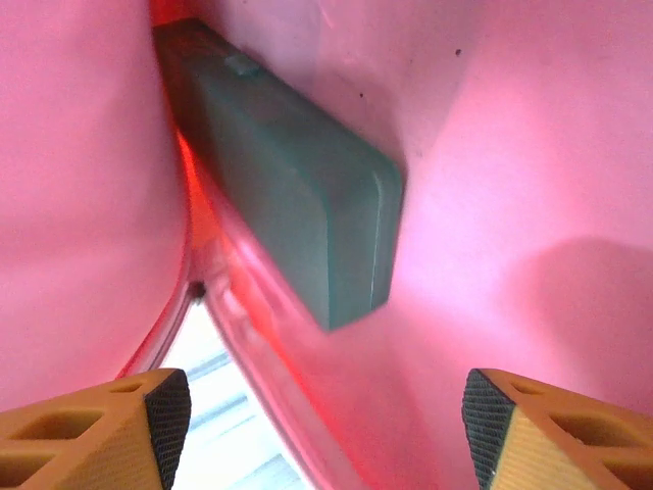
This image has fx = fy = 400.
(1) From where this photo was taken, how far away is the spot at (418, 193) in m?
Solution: about 0.125 metres
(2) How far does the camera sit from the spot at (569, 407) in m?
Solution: about 0.072 metres
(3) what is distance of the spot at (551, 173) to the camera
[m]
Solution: about 0.090 metres
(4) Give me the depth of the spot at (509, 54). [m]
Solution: about 0.087 metres
